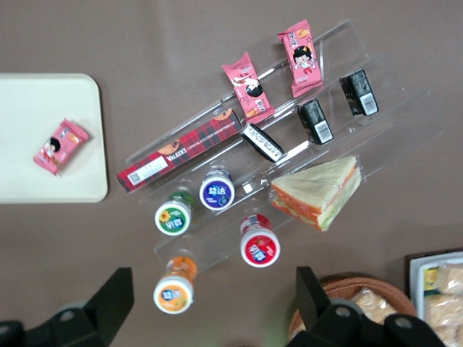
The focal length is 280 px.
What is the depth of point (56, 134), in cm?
54.9
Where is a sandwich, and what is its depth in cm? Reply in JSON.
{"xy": [312, 194], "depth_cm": 37.2}
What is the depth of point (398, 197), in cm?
61.5
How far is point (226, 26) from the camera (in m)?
0.55
